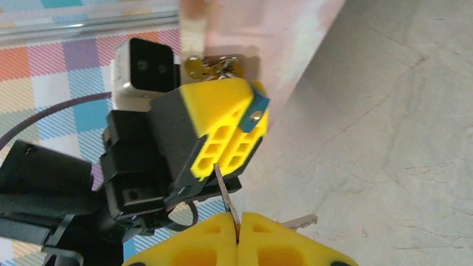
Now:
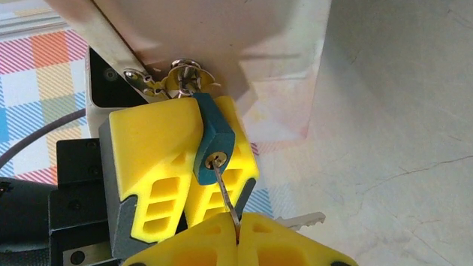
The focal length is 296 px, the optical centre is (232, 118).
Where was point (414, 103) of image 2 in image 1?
[344, 80]
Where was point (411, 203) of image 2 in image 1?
[347, 151]
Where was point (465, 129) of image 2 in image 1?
[372, 89]
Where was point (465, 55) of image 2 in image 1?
[369, 44]
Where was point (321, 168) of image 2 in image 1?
[282, 152]
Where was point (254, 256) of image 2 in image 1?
on the gripper
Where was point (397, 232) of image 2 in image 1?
[340, 178]
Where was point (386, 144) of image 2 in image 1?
[329, 114]
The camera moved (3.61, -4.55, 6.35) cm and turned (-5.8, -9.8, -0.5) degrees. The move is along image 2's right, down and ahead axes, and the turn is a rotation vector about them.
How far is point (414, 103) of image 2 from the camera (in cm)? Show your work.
In image 1: (344, 80)
Lens distortion: small
Corrected for the turn = (344, 80) rotated by (5.8, 9.8, 0.5) degrees = (410, 46)
Parallax in y = 46 - 103 = -57 px
Pixels from centre = 46 - 118 = -72 px
Depth = (focal length · move down - pixels from centre · move ahead) / parallax = (296 · (-4.55) - (-72) · 6.35) / (-57) = (-1346.8 - (-457.2)) / (-57) = -889.6 / (-57) = 15.6 cm
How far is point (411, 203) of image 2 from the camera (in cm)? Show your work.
In image 1: (347, 151)
Lens distortion: small
Corrected for the turn = (347, 151) rotated by (5.8, 9.8, 0.5) degrees = (409, 124)
Parallax in y = 124 - 203 = -79 px
Pixels from centre = 124 - 118 = 6 px
Depth = (focal length · move down - pixels from centre · move ahead) / parallax = (296 · (-4.55) - 6 · 6.35) / (-79) = (-1346.8 - 38.1) / (-79) = -1384.9 / (-79) = 17.5 cm
